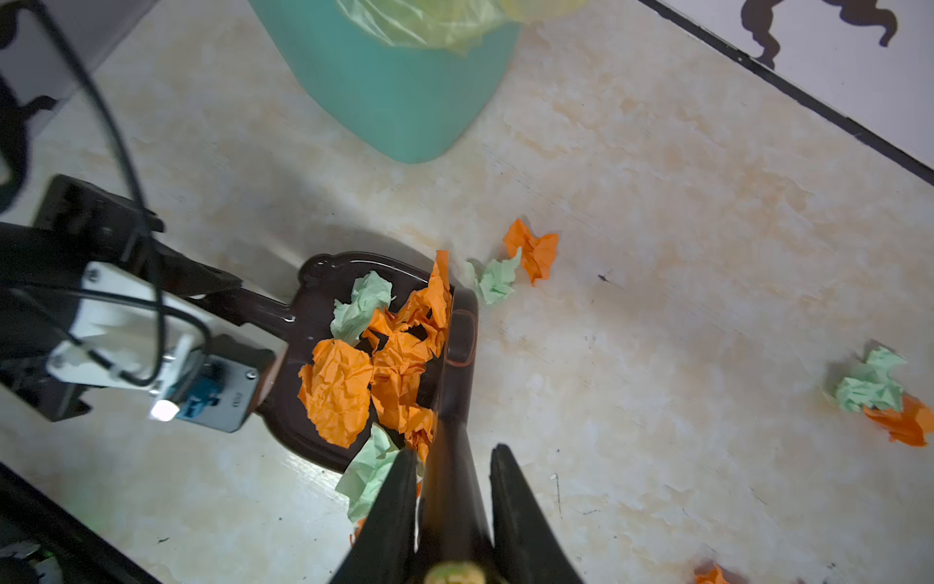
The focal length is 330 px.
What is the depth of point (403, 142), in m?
0.277
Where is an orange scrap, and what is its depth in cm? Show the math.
Position in the image: (540, 248)
Endpoints: (505, 243), (552, 263)
Size in pixels = √((552 − 505)² + (263 − 243)²) = 51 px
Real size ≈ 4.9 cm
Distance from the camera = focal length × real size ÷ size in pixels = 330 × 4.9 ÷ 51 = 31.7 cm
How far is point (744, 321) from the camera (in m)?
0.327
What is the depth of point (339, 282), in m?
0.290
